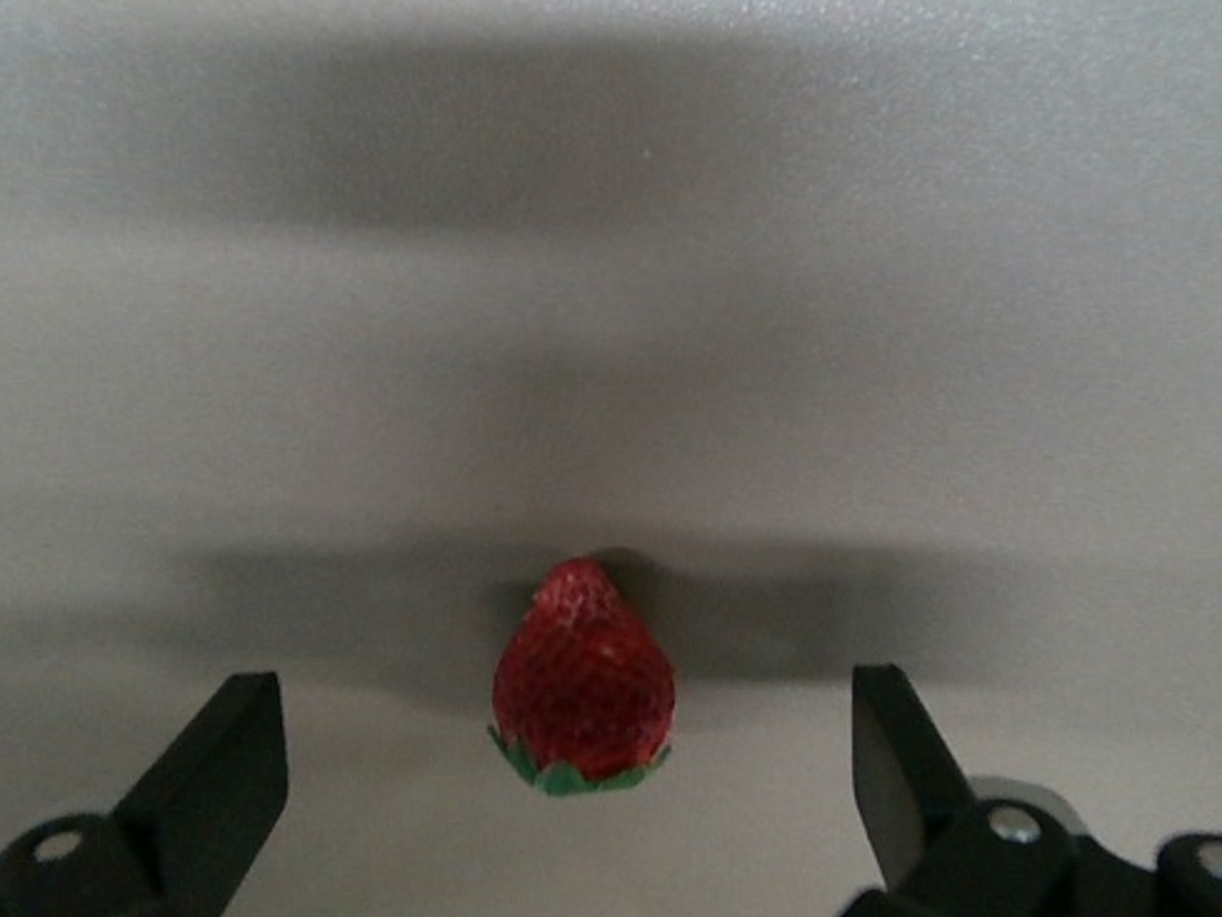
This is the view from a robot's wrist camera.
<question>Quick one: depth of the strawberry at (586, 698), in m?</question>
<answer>0.157 m</answer>
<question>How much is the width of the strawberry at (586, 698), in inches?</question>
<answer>1.2 in</answer>
